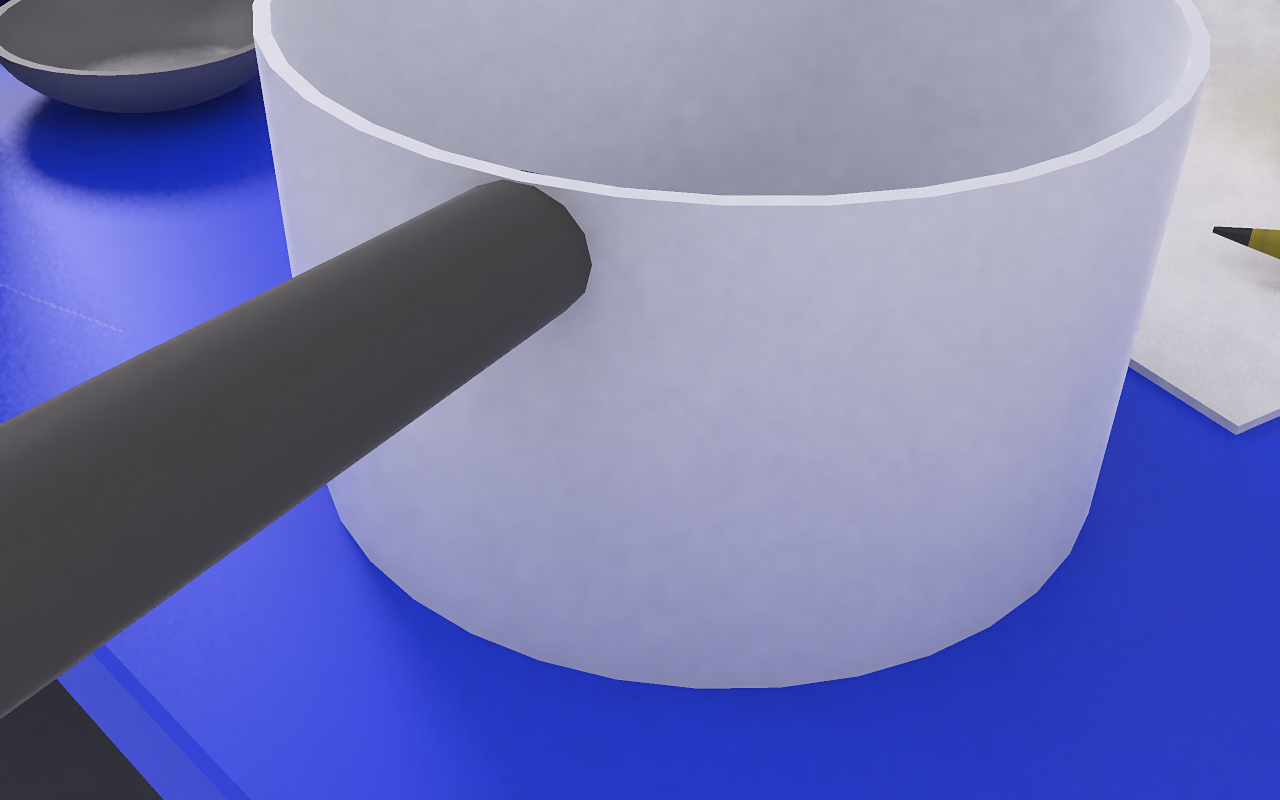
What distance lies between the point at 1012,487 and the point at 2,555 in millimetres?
178

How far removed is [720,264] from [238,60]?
10.70 inches

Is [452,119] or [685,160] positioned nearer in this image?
[452,119]

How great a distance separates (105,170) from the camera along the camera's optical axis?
16.80 inches

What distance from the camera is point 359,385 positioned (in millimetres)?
166

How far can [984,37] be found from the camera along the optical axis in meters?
0.340

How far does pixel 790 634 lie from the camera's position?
0.259 m

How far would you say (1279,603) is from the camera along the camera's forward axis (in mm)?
286

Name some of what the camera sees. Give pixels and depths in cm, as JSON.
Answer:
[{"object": "bowl", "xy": [129, 48], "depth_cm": 49.0}]

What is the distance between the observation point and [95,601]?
130 mm

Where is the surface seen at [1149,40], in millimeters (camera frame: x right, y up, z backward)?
(97, 68, -291)

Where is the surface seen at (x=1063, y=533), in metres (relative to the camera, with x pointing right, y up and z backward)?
(0.079, -0.025, -0.286)

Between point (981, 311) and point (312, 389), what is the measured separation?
11.1cm

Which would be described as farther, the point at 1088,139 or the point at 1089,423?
the point at 1088,139

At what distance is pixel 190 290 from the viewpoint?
37.4cm

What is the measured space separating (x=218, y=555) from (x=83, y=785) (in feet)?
3.684

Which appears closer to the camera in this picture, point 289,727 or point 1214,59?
point 289,727

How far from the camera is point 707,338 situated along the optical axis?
223 mm
